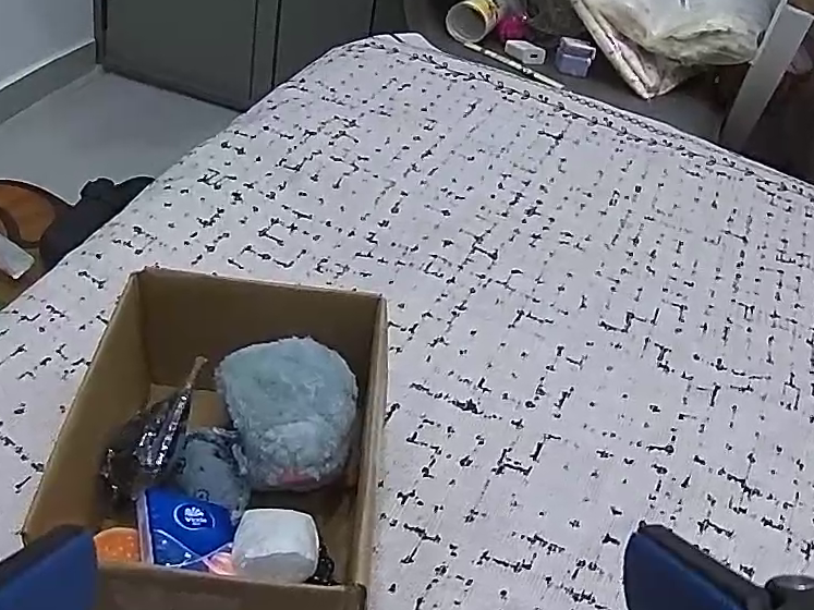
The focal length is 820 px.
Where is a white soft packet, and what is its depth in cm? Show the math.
Location: (277, 545)
Edge pixels: (230, 546), (318, 546)
Apparent size = 318 - 230 = 88 px
Actual size ≈ 4.4 cm
Distance = focal length · actual size / apparent size = 820 · 4.4 / 88 = 41.0 cm
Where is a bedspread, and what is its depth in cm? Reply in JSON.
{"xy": [591, 289], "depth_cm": 62.4}
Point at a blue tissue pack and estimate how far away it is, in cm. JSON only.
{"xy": [184, 525], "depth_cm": 39.3}
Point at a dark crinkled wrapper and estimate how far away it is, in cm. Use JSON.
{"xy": [146, 443], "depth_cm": 40.8}
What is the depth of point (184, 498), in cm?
41.2
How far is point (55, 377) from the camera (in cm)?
50.1
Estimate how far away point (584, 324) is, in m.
0.59
